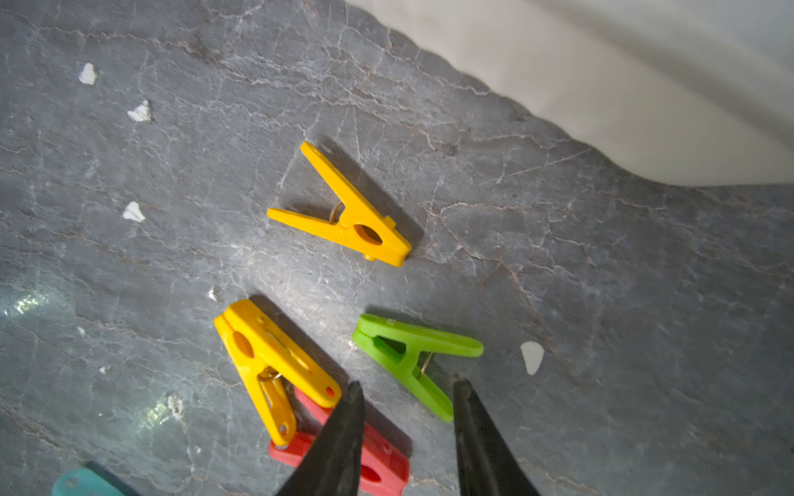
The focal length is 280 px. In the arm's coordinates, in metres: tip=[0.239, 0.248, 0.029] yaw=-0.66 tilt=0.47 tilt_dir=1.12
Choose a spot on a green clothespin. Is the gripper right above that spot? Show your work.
Green clothespin: at (420, 339)
Spot straight below the gripper: (407, 383)
Gap right in the image ≈ 0.005 m
Gap up in the image ≈ 0.016 m
Image right, in the arm's axes = (cos(yaw), sin(yaw)) = (cos(-0.66), sin(-0.66)) = (0.790, -0.613)
Image up, in the arm's axes = (-sin(yaw), cos(yaw)) = (0.613, 0.790)
Move = gap right * image right + gap up * image up = 0.005 * (0.790, -0.613) + 0.016 * (0.613, 0.790) = (0.014, 0.010) m
Goal = tip + move = (0.239, 0.248) + (0.014, 0.010) = (0.253, 0.258) m
Distance to move = sqrt(0.014^2 + 0.010^2) = 0.017 m
Lined up (within 0.02 m)? 0.017 < 0.02, so yes
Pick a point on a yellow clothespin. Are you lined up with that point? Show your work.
Yellow clothespin: at (384, 246)
Spot straight below the gripper: (407, 383)
Gap right in the image ≈ -0.008 m
Gap up in the image ≈ 0.048 m
Image right, in the arm's axes = (cos(yaw), sin(yaw)) = (cos(-0.66), sin(-0.66)) = (0.790, -0.613)
Image up, in the arm's axes = (-sin(yaw), cos(yaw)) = (0.613, 0.790)
Move = gap right * image right + gap up * image up = -0.008 * (0.790, -0.613) + 0.048 * (0.613, 0.790) = (0.023, 0.043) m
Goal = tip + move = (0.239, 0.248) + (0.023, 0.043) = (0.262, 0.291) m
Distance to move = sqrt(0.023^2 + 0.043^2) = 0.049 m
Lined up (within 0.02 m)? 0.049 >= 0.02, so no
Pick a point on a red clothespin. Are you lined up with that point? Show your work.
Red clothespin: at (384, 463)
Spot straight below the gripper: (407, 383)
Gap right in the image ≈ -0.009 m
Gap up in the image ≈ -0.030 m
Image right, in the arm's axes = (cos(yaw), sin(yaw)) = (cos(-0.66), sin(-0.66)) = (0.790, -0.613)
Image up, in the arm's axes = (-sin(yaw), cos(yaw)) = (0.613, 0.790)
Move = gap right * image right + gap up * image up = -0.009 * (0.790, -0.613) + (-0.030) * (0.613, 0.790) = (-0.026, -0.018) m
Goal = tip + move = (0.239, 0.248) + (-0.026, -0.018) = (0.213, 0.230) m
Distance to move = sqrt((-0.026)^2 + (-0.018)^2) = 0.032 m
Lined up (within 0.02 m)? 0.032 >= 0.02, so no
